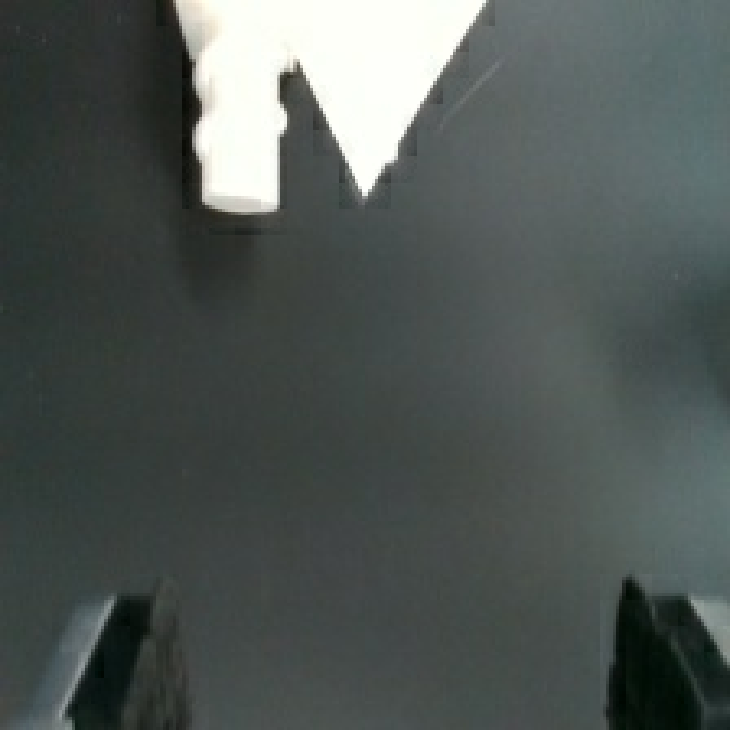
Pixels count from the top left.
[request] what depth is point [591, 246] at
Tell me briefly.
[reply] 17.7 cm from the camera.
[request] In this picture, how far from the camera is point [483, 686]? Answer in a sentence.
[reply] The camera is 17.1 cm from point [483, 686].
[request] Which is nearest the camera out of point [246, 76] and point [265, 461]? Answer in a sentence.
[reply] That's point [246, 76].
[request] How far does the camera sit from point [705, 334]? Tell me briefly.
[reply] Around 18.6 cm.
[request] What's the distance from my viewpoint to point [506, 350]? Answer in a sentence.
[reply] I'd estimate 17.2 cm.
[request] So is point [581, 695] further from the camera than 33 cm, would you say?
[reply] No.
[request] I'm wondering how far point [581, 695] is from point [591, 246]. Tell me briefly.
[reply] Roughly 8.7 cm in a straight line.
